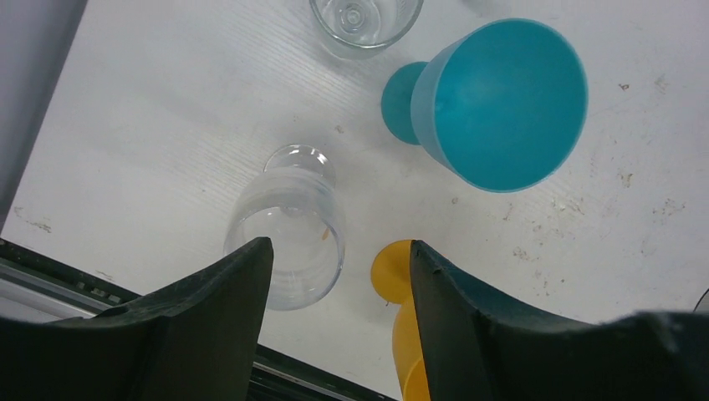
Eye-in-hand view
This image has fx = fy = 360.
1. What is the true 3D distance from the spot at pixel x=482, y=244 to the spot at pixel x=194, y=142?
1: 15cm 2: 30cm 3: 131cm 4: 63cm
2
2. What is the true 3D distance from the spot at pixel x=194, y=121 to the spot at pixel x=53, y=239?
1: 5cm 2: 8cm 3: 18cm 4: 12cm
3
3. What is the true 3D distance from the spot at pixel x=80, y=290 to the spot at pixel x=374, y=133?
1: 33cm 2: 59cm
1
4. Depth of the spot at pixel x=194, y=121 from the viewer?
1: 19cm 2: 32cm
2
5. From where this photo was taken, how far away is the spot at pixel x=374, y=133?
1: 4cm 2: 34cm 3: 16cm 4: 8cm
2
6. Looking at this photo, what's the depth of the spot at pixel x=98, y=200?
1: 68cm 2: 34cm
2
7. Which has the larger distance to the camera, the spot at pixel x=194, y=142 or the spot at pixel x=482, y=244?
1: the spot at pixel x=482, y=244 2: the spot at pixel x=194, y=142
1
